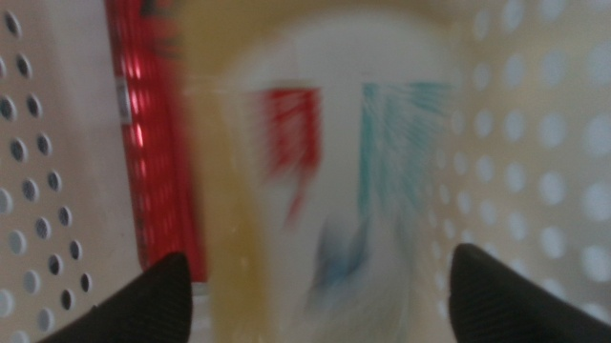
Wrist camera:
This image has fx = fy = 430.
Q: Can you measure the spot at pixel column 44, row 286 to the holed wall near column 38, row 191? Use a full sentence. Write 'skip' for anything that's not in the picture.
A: The distance of the spot at pixel column 44, row 286 from the holed wall near column 38, row 191 is about 0.039m.
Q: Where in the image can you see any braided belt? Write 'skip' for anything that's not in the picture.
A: skip
